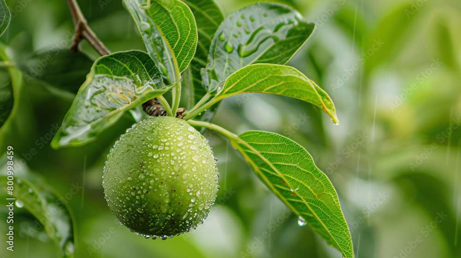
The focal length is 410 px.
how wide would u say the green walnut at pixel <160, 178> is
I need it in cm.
4.5 centimetres
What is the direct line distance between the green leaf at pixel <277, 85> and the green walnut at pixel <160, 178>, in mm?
58 millimetres
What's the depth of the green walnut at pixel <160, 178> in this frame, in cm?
15.3 centimetres
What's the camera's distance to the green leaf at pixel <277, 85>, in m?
0.163 metres
